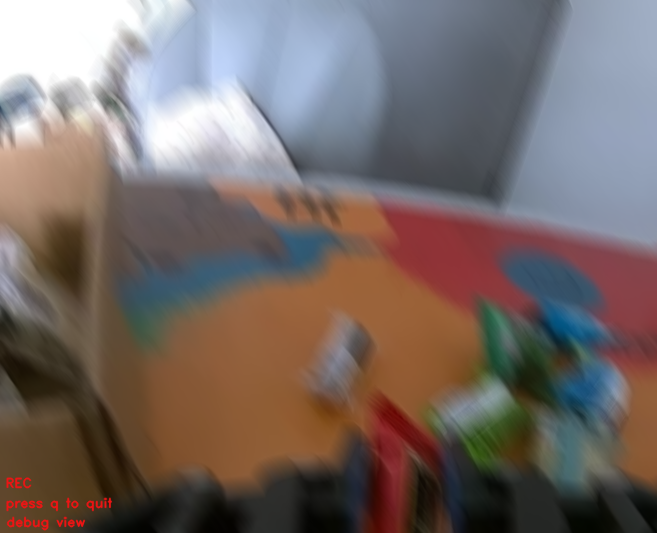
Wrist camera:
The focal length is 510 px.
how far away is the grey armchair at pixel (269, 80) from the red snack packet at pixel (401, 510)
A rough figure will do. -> roughly 97 cm
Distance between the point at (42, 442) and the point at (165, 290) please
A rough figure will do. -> roughly 21 cm
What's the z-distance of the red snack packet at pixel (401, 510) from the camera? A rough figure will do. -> roughly 11 cm
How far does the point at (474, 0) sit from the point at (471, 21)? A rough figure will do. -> roughly 9 cm
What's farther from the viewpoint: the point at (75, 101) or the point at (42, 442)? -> the point at (75, 101)
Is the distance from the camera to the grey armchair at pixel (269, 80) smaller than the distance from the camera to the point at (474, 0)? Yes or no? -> yes
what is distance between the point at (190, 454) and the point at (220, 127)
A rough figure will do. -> roughly 75 cm
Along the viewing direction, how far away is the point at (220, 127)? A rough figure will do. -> roughly 88 cm
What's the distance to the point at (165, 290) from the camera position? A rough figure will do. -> roughly 31 cm
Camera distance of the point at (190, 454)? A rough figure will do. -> roughly 21 cm
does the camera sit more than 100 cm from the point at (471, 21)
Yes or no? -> yes
